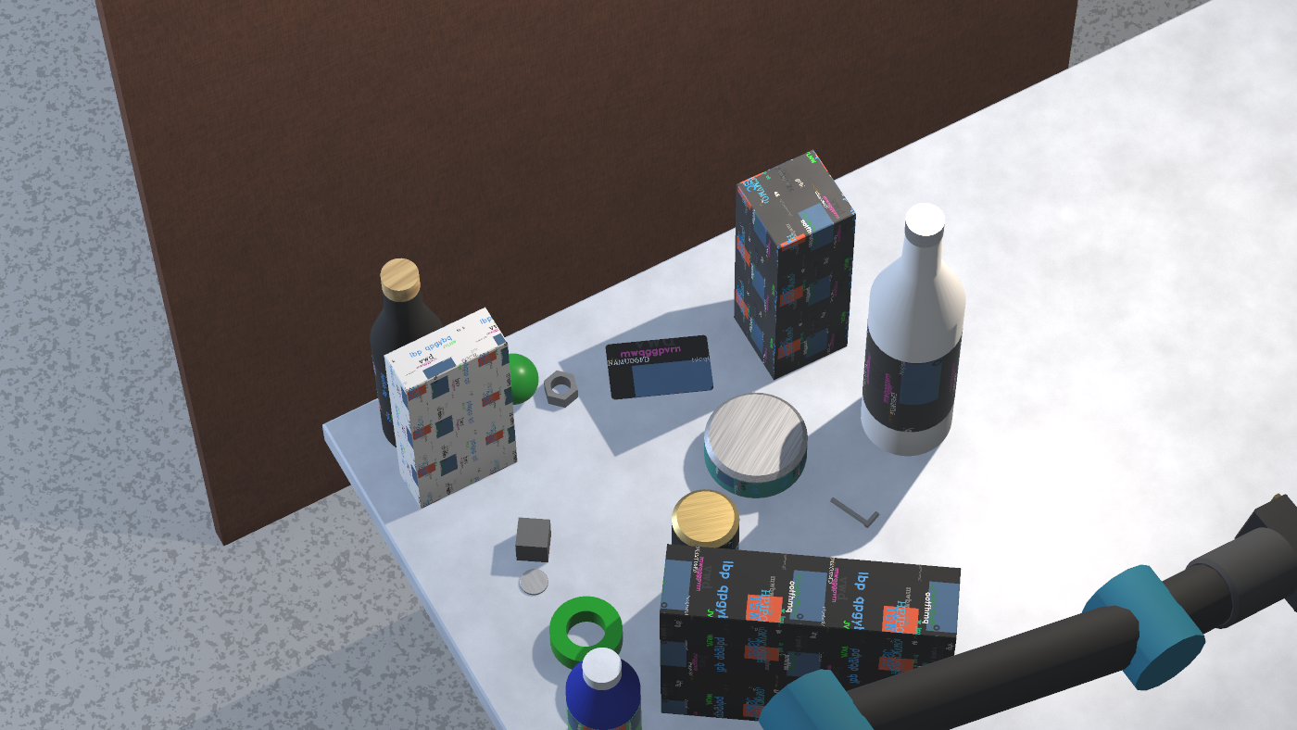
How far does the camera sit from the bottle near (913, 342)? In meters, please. Roughly 3.00 meters from the viewpoint.
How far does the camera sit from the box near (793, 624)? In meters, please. Roughly 2.88 meters from the viewpoint.
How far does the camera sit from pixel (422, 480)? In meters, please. Roughly 3.09 meters from the viewpoint.
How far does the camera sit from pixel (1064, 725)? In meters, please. Roughly 3.02 meters from the viewpoint.
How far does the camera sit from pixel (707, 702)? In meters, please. Roughly 3.01 meters from the viewpoint.
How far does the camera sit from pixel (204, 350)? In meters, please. Roughly 3.69 meters from the viewpoint.
